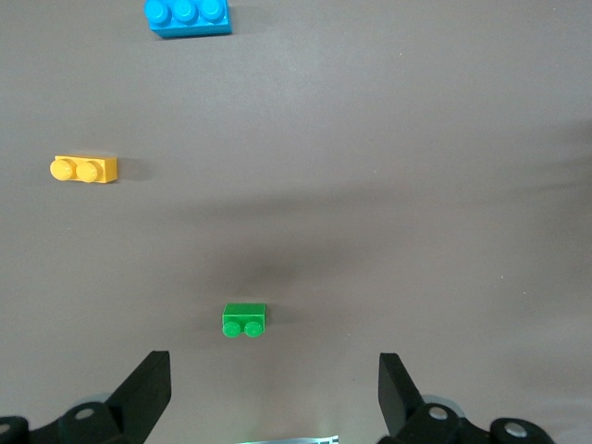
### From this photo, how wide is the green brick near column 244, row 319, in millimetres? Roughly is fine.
65 millimetres

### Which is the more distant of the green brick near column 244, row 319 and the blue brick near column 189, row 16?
the green brick

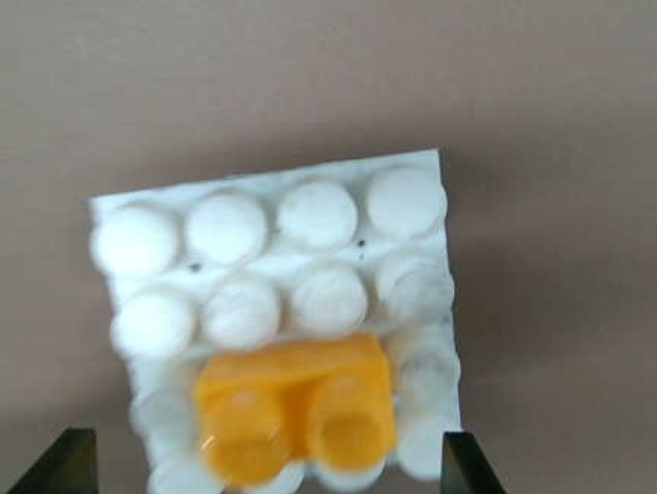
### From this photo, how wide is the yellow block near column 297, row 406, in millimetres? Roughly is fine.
41 millimetres

